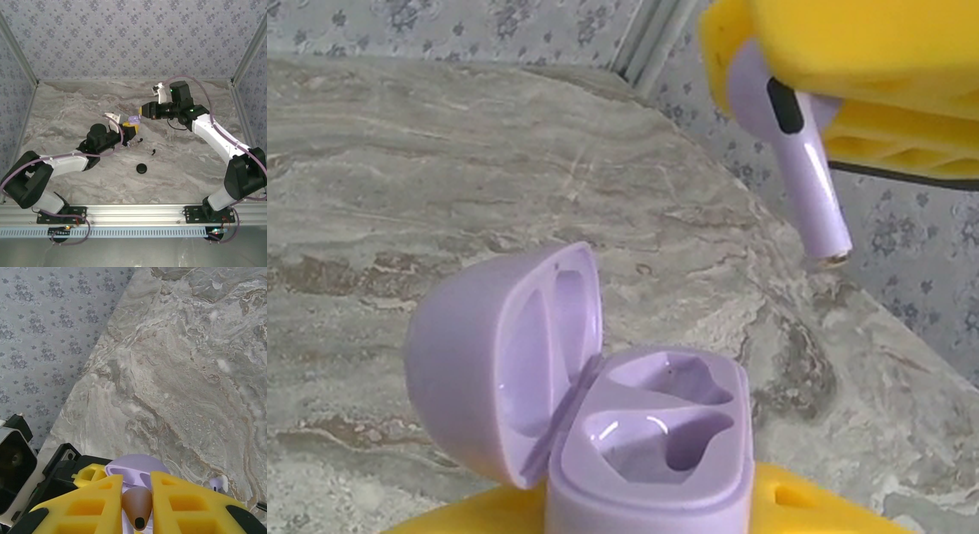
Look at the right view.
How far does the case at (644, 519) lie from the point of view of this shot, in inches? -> 2.3
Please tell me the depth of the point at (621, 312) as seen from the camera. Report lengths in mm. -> 433
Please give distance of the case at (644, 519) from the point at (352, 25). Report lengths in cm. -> 57.3
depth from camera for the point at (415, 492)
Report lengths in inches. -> 11.1
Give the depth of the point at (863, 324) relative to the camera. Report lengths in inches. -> 22.4
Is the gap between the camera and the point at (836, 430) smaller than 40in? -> Yes.
